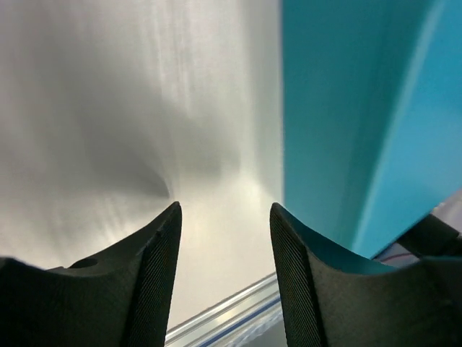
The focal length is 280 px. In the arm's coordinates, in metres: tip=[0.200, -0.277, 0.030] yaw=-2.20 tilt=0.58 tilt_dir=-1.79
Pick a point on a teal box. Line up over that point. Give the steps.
Teal box: at (372, 68)
Where the gripper would land: (206, 187)
Offset right in the image ~ 0.042 m
Offset up in the image ~ 0.074 m
Image right, in the arm's axes = (cos(yaw), sin(yaw)) = (cos(-2.20), sin(-2.20)) = (-0.589, -0.808)
Image up, in the arm's axes = (-sin(yaw), cos(yaw)) = (0.808, -0.589)
Move = offset right * image right + offset up * image up = 0.042 * (-0.589, -0.808) + 0.074 * (0.808, -0.589) = (0.035, -0.078) m
New position = tip + move = (0.200, -0.277) + (0.035, -0.078) = (0.235, -0.355) m
Length of the move = sqrt(0.035**2 + (-0.078)**2) = 0.085 m
Lined up before the move (within 0.02 m)? 0.085 >= 0.02, so no
